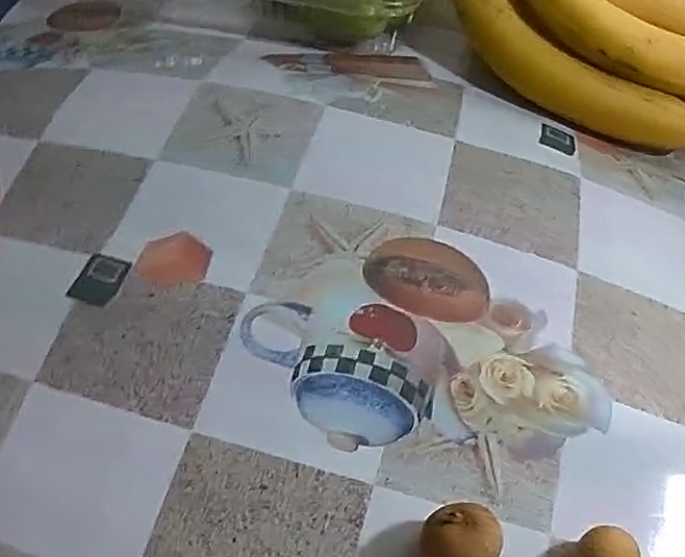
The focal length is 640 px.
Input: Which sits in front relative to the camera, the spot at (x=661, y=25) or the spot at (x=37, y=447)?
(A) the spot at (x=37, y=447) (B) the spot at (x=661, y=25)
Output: (A) the spot at (x=37, y=447)
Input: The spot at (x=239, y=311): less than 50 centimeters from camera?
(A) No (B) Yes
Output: (B) Yes
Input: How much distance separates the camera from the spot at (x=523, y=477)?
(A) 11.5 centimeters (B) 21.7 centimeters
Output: (B) 21.7 centimeters
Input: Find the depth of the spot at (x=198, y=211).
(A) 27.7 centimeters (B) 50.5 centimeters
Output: (A) 27.7 centimeters
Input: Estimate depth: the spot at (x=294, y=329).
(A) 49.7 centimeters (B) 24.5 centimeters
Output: (B) 24.5 centimeters
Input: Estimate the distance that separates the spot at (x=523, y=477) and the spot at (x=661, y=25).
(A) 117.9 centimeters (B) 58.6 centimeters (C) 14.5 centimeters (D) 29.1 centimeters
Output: (D) 29.1 centimeters
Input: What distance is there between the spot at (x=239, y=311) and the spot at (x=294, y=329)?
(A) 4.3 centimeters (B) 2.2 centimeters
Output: (B) 2.2 centimeters
